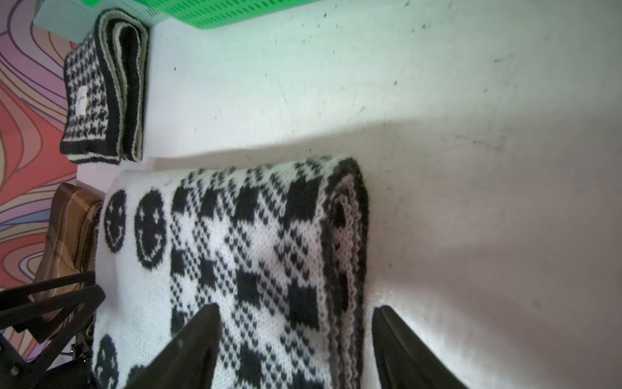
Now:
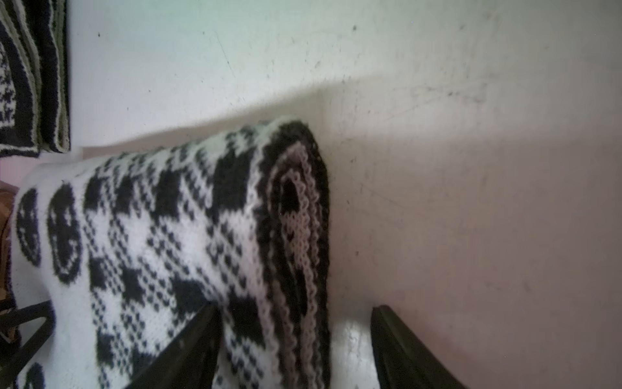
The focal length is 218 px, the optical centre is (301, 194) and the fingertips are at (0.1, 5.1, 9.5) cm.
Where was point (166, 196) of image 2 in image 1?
[245, 205]
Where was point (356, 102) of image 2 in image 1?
[395, 141]
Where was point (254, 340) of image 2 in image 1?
[307, 324]
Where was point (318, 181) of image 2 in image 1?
[360, 204]
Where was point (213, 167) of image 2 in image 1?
[287, 187]
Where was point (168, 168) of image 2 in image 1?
[247, 185]
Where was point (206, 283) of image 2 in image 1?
[265, 276]
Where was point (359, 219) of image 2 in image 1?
[393, 236]
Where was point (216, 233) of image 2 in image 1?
[286, 235]
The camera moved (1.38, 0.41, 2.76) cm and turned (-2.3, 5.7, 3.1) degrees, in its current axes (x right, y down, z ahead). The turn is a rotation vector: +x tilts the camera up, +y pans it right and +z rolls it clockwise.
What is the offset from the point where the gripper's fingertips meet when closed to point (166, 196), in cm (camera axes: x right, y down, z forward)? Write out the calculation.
Match in image 1: (245, 205)
Lens distortion: small
With the camera's turn undone = (245, 205) rotated by (2.3, -5.7, -3.1) degrees = (222, 200)
Shift in x = 222 - 166 = 56 px
Pixels from centre = 222 - 301 = -79 px
Depth = (focal length * move right - pixels from centre * move ahead) / shift = (218 * 1.38 - (-79) * 2.76) / 56 = (300.84 - (-218.04)) / 56 = 518.88 / 56 = 9.3 cm
Right of the camera = (x - centre x) * depth / focal length = (166 - 301) * 9.3 / 218 = -5.8 cm
Down from the camera = (y - centre y) * depth / focal length = (196 - 194) * 9.3 / 218 = 0.1 cm
Offset = (right, down, depth) - fingertips = (-5.8, 0.1, 9.3) - (0.1, 5.1, 9.5) = (-5.9, -5.0, -0.2) cm
Between the fingers? no
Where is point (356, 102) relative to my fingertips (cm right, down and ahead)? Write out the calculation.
Match in image 1: (395, 141)
Lens distortion: small
With the camera's turn undone = (395, 141) rotated by (2.3, -5.7, -3.1) degrees = (368, 129)
Shift in y = 129 - 102 = 27 px
Pixels from centre = 129 - 194 = -65 px
Depth = (focal length * move down - pixels from centre * move ahead) / shift = (218 * 0.41 - (-65) * 2.76) / 27 = (89.38 - (-179.4)) / 27 = 268.78 / 27 = 10.0 cm
Right of the camera ≈ 2.6 cm
Down from the camera ≈ -3.9 cm
Offset = (right, down, depth) - fingertips = (2.6, -3.9, 10.0) - (0.1, 5.1, 9.5) = (2.5, -9.0, 0.5) cm
Between the fingers? no
